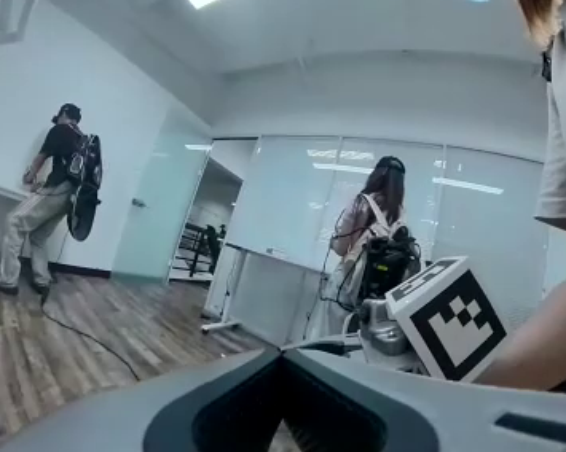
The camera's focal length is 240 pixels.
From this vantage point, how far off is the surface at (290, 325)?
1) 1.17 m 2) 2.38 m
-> 2
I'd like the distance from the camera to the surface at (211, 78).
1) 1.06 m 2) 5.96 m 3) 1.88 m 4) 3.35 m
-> 4
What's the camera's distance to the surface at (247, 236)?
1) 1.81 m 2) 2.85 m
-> 2
